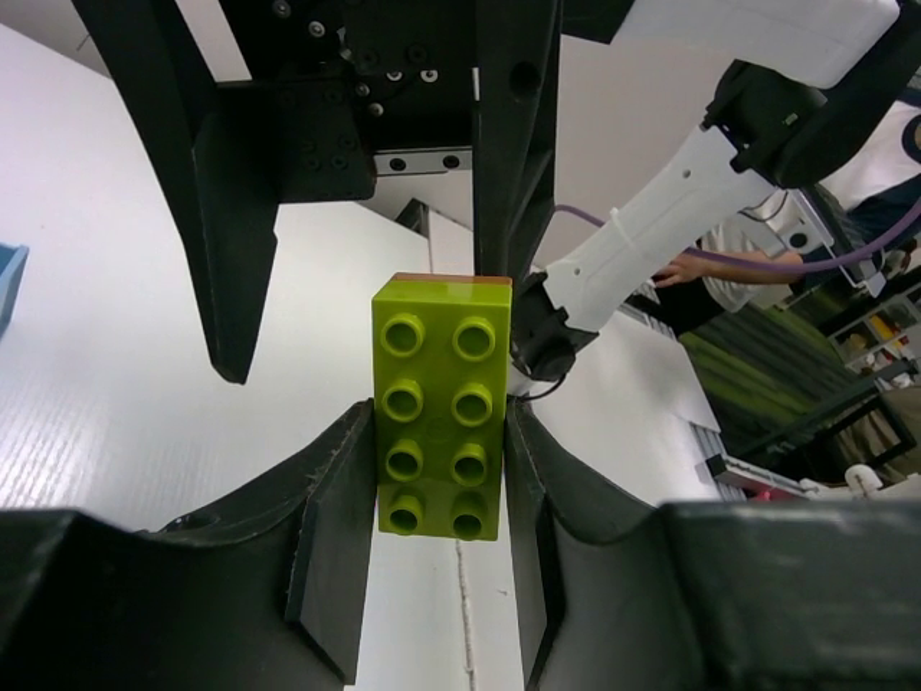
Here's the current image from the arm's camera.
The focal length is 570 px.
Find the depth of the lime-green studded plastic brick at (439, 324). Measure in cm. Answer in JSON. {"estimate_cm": 13}
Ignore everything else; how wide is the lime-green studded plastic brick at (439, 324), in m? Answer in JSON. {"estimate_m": 0.03}
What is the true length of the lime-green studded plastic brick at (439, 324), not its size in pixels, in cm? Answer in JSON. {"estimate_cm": 7}
